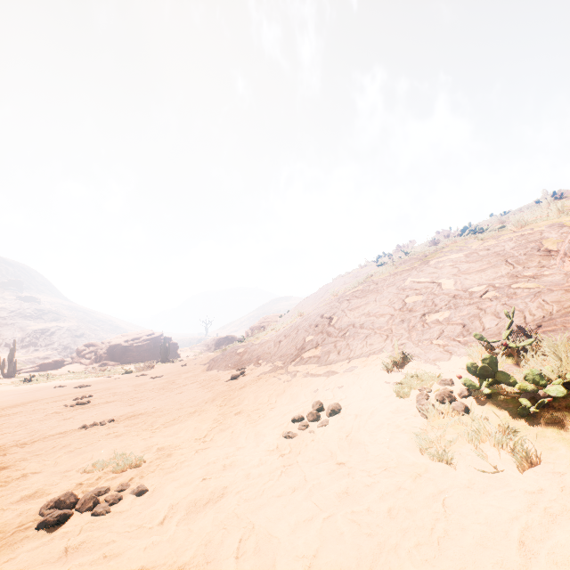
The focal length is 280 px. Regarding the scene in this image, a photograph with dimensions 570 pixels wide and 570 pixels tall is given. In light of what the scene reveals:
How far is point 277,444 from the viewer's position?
336 centimetres

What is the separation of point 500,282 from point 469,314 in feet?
3.69

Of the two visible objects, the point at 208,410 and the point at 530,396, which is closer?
the point at 530,396

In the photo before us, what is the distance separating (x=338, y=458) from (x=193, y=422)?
10.4 feet

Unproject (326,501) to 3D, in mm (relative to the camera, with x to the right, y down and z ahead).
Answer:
(320, 1678, 2205)

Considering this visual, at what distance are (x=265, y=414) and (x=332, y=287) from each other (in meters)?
12.8

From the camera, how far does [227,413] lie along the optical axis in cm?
518

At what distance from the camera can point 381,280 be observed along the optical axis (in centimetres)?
912

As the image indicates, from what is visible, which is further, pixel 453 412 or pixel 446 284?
pixel 446 284

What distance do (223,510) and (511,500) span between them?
6.71 feet

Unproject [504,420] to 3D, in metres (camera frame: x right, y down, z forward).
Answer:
(2.03, 1.25, 2.63)

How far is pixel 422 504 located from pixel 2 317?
9300 centimetres

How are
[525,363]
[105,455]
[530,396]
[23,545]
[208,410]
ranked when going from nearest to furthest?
[23,545] < [530,396] < [525,363] < [105,455] < [208,410]

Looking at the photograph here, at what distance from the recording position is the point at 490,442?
2371mm

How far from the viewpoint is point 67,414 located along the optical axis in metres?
7.06

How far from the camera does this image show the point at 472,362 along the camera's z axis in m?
3.24

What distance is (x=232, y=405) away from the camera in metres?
5.69

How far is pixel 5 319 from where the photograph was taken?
66.4m

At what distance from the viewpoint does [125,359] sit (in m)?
40.4

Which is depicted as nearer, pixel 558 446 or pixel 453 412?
pixel 558 446

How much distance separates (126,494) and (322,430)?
211 centimetres

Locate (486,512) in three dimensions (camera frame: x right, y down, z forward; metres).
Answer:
(1.25, 1.41, 1.77)

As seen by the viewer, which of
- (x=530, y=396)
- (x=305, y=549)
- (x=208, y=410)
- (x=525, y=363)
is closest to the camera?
(x=305, y=549)
